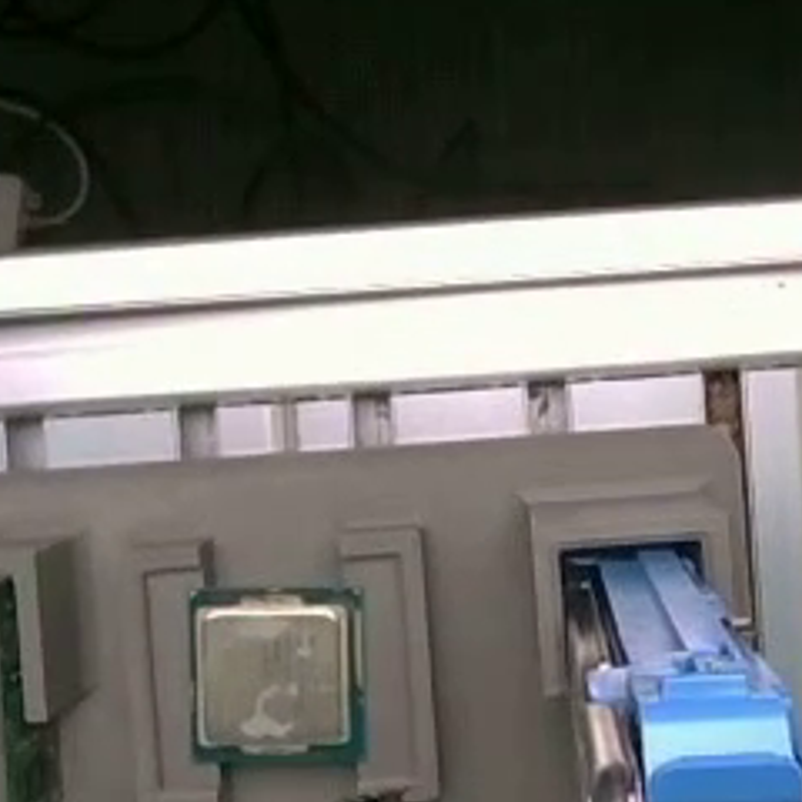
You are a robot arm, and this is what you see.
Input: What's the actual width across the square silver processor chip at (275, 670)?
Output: 3.5 cm
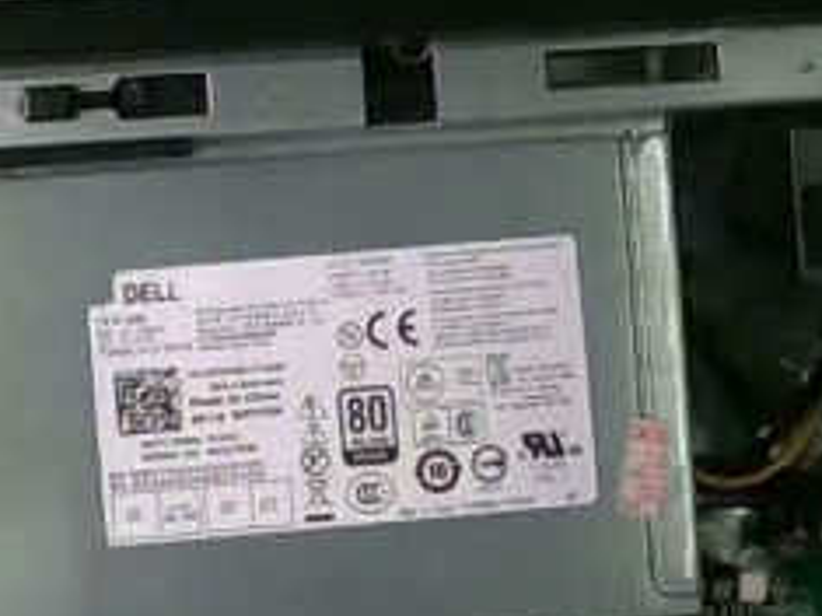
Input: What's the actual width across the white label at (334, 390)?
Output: 4.1 cm
